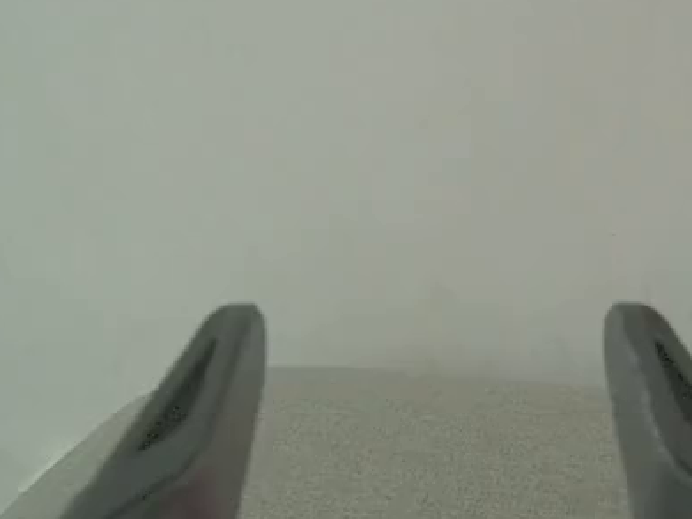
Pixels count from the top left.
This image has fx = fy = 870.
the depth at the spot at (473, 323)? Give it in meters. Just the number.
0.612
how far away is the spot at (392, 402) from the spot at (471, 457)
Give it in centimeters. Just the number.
7.5
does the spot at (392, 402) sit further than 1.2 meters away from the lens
no
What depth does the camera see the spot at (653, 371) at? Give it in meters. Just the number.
0.086
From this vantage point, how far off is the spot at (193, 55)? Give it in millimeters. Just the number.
596
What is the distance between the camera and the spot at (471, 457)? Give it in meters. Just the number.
0.404
